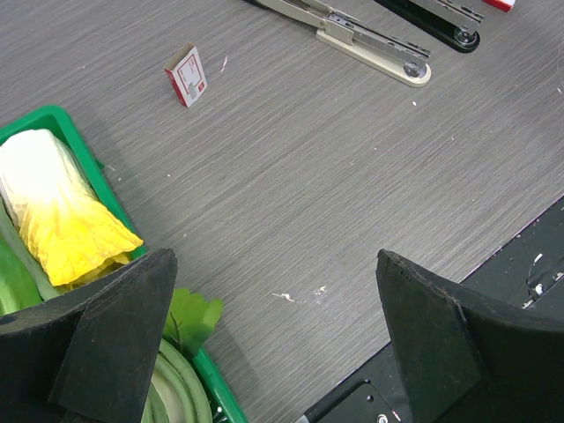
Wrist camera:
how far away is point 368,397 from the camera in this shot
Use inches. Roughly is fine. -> 13 inches
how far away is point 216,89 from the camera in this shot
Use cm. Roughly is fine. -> 42 centimetres
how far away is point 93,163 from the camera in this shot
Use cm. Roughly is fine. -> 33 centimetres
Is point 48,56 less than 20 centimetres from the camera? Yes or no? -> no
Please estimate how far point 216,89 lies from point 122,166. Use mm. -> 144 millimetres
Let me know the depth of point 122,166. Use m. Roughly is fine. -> 0.39 metres
